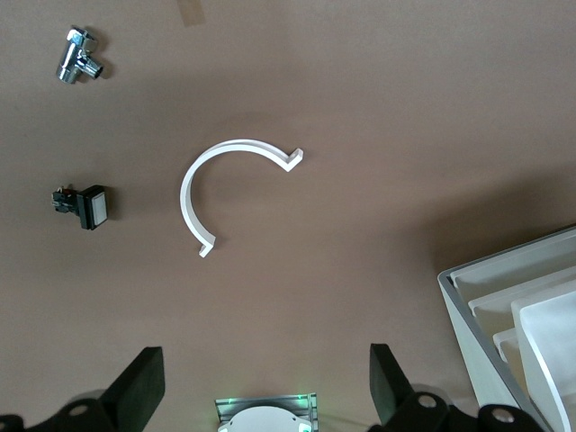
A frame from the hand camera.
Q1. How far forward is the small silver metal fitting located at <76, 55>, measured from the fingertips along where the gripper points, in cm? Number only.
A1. 22.0

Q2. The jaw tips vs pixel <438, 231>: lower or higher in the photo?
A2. lower

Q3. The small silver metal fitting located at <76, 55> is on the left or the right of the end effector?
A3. left

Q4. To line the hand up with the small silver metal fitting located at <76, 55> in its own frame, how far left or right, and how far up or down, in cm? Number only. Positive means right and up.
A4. (-21.6, 21.8)

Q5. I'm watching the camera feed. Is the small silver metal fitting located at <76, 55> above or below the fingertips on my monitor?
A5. above

